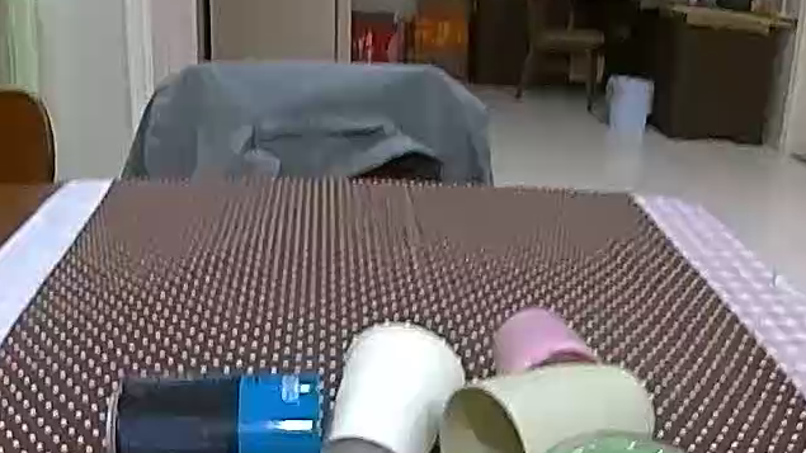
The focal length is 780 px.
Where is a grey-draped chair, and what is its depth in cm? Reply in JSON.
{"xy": [312, 126], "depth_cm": 109.7}
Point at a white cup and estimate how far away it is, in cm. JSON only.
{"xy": [389, 418], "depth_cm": 39.8}
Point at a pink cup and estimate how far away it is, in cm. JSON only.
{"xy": [535, 341], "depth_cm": 47.2}
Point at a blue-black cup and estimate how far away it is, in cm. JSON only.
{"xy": [217, 437], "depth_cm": 38.5}
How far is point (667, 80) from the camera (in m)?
3.867
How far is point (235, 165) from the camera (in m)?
1.067
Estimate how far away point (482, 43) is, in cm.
470.6
